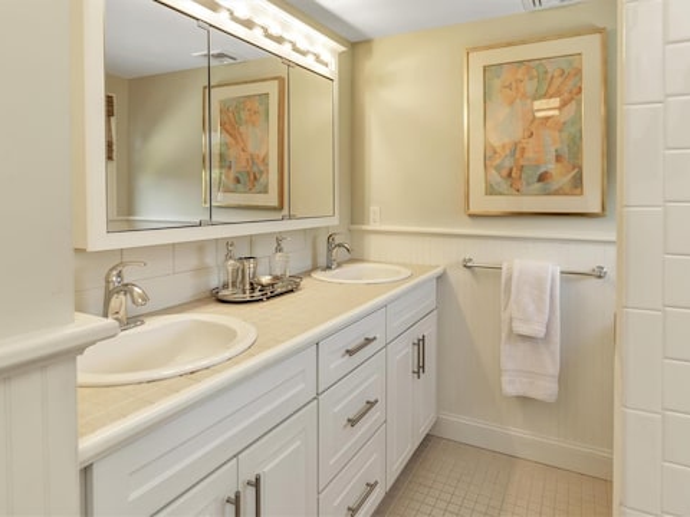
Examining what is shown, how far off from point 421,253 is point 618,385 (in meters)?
1.86

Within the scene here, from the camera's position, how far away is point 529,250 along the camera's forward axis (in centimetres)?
222

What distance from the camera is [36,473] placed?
0.51 meters

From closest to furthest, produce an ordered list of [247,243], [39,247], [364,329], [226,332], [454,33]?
1. [39,247]
2. [226,332]
3. [364,329]
4. [247,243]
5. [454,33]

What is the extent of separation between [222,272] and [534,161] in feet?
4.82

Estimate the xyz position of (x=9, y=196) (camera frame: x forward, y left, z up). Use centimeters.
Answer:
(47, 32, 6)

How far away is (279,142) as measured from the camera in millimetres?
2048

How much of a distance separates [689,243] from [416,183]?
6.38ft

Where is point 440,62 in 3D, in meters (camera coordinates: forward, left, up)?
(2.38, -0.49, 0.99)

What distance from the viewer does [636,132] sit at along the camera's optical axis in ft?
2.01

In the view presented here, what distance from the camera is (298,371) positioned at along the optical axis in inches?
49.6

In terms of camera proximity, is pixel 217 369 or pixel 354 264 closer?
pixel 217 369

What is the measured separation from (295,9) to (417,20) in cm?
59

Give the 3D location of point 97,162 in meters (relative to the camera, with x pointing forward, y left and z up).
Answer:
(1.29, 0.65, 0.25)

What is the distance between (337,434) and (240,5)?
1538mm

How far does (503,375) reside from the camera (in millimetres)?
2217

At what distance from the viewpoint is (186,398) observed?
0.90m

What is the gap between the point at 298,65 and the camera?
2142 millimetres

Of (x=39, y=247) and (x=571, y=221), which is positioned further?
(x=571, y=221)

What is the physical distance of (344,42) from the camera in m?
2.55

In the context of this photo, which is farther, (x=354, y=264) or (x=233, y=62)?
(x=354, y=264)

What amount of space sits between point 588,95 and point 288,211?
4.64 ft

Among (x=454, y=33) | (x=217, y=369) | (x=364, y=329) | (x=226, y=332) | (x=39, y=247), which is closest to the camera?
(x=39, y=247)
